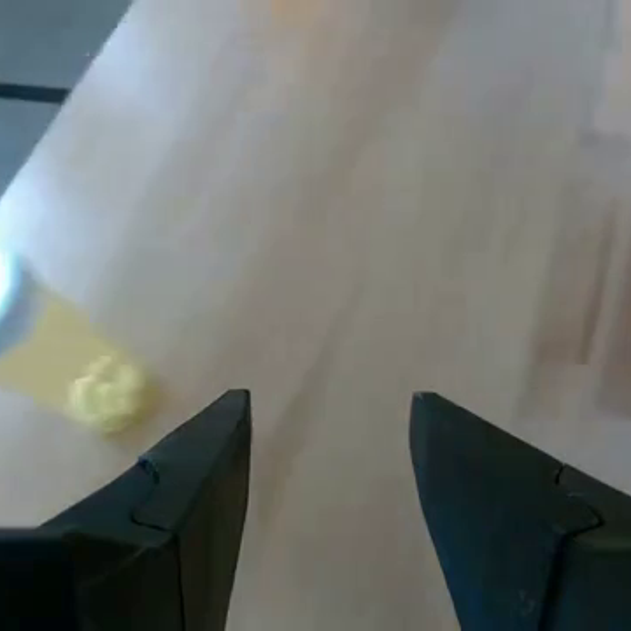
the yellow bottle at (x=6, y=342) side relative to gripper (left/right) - Left
